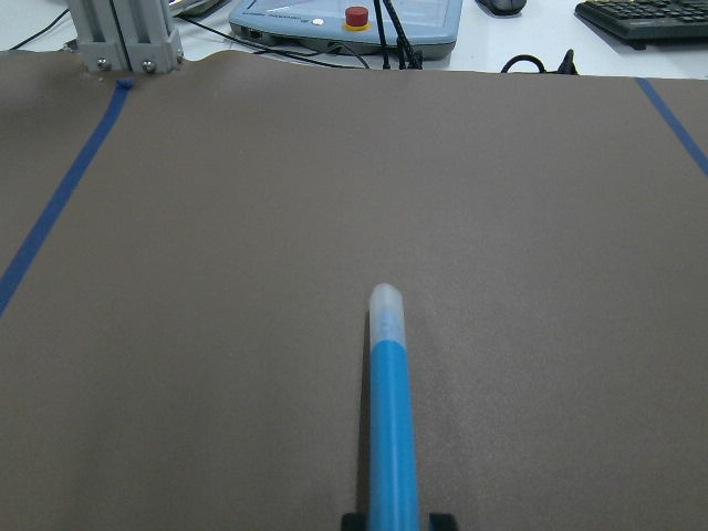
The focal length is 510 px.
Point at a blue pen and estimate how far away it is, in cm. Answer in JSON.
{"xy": [394, 486], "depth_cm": 15.6}
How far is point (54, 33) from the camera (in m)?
0.69
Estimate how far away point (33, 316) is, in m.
0.24
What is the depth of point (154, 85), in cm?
38.0
